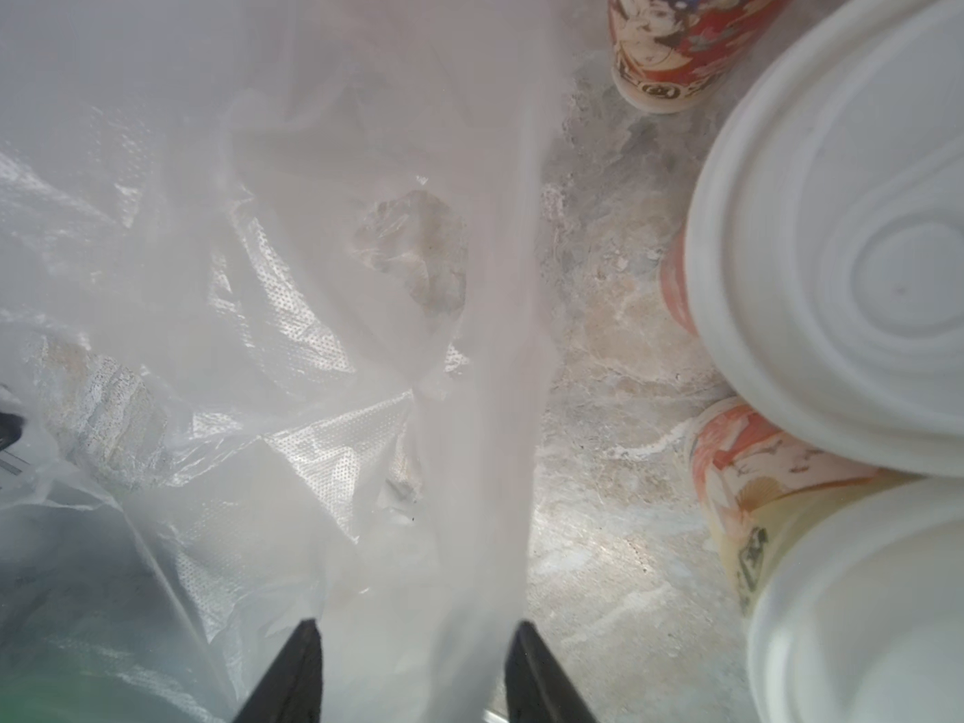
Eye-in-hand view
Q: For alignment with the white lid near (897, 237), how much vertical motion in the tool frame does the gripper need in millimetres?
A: Move 73 mm up.
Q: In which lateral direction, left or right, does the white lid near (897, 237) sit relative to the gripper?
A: Looks like right.
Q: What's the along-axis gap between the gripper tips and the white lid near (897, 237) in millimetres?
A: That'd be 21 mm.
